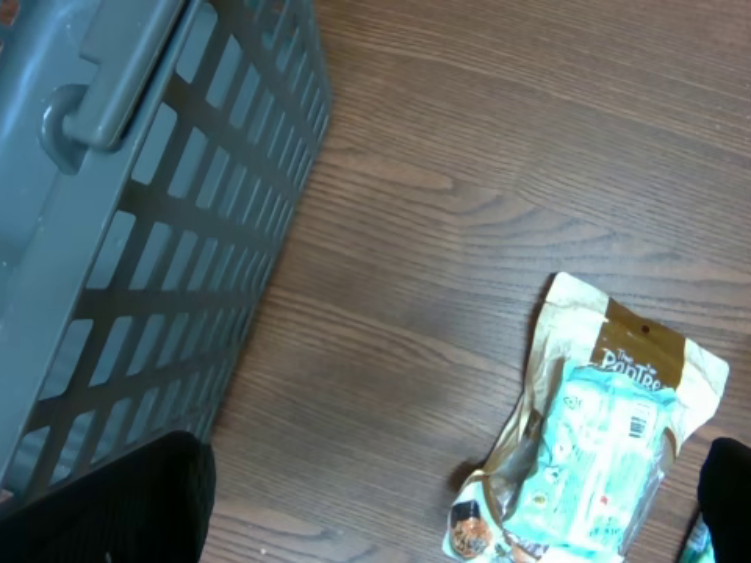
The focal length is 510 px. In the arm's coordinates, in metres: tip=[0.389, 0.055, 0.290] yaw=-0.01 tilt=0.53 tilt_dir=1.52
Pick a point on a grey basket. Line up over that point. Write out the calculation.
Grey basket: pixel (169, 196)
Going straight down, the gripper lands at: (434, 354)
Gap right in the picture: about -0.102 m
Gap up in the picture: about 0.071 m
Picture right, in the arm's axes = (cos(yaw), sin(yaw)) = (cos(-0.01), sin(-0.01)) = (1.000, -0.010)
Picture up, in the arm's axes = (-sin(yaw), cos(yaw)) = (0.010, 1.000)
Move = gap right * picture right + gap up * picture up = -0.102 * (1.000, -0.010) + 0.071 * (0.010, 1.000) = (-0.101, 0.072) m
New position = tip + move = (0.389, 0.055) + (-0.101, 0.072) = (0.288, 0.127) m
Distance to move = sqrt((-0.101)^2 + 0.072^2) = 0.124 m
Lined up already (within 0.02 m)? 0.124 >= 0.02, so no
